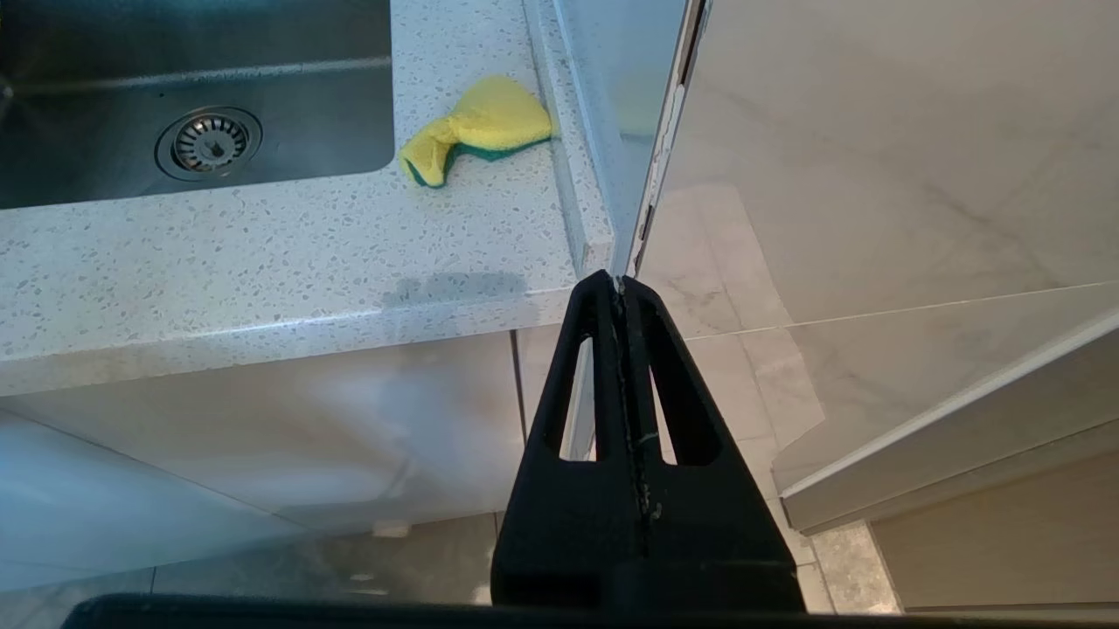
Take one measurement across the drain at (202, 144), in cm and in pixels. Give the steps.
Physical span ≈ 11.7 cm
Edge pixels: (157, 144), (259, 144)
Span in pixels = 259 - 157 = 102 px
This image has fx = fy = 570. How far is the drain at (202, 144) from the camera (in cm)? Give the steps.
Distance = focal length · physical span / span in pixels = 570 · 11.7 / 102 = 65.4 cm
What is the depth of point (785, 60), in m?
0.183
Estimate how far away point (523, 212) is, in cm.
34.5
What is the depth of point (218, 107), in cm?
67.3
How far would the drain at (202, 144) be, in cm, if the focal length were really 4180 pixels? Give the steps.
Distance = focal length · physical span / span in pixels = 4180 · 11.7 / 102 = 479.5 cm
